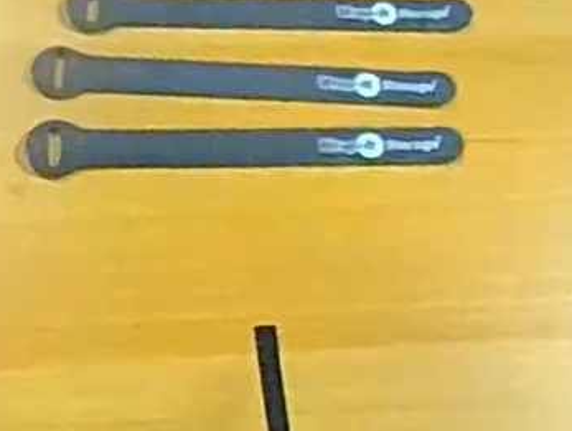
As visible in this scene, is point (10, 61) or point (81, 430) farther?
point (10, 61)

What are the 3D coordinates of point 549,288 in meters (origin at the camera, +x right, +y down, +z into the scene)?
(0.115, 0.031, 0.458)

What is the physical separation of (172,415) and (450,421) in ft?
0.375

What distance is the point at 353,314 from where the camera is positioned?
43.0cm

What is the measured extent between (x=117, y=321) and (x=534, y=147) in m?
0.213

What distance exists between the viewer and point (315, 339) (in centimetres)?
42.4

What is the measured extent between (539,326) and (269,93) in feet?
0.518

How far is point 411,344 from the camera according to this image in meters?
0.431

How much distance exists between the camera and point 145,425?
0.403m

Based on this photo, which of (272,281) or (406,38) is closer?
(272,281)

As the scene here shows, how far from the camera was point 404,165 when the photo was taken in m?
0.468

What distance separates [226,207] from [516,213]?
0.434 ft

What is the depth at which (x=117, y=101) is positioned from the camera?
45.5 cm

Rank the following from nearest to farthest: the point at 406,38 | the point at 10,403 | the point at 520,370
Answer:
the point at 10,403 < the point at 520,370 < the point at 406,38

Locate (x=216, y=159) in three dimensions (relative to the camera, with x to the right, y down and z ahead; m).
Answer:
(-0.032, -0.026, 0.457)

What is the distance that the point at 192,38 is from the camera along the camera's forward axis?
1.564 ft

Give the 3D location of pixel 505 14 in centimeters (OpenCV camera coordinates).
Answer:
(10.9, -10.1, 51.1)

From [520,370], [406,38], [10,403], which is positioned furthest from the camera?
[406,38]

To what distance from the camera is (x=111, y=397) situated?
405mm

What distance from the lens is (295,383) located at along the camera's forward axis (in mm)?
418

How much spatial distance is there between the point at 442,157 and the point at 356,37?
0.242 feet

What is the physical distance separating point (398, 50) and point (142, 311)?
0.593ft
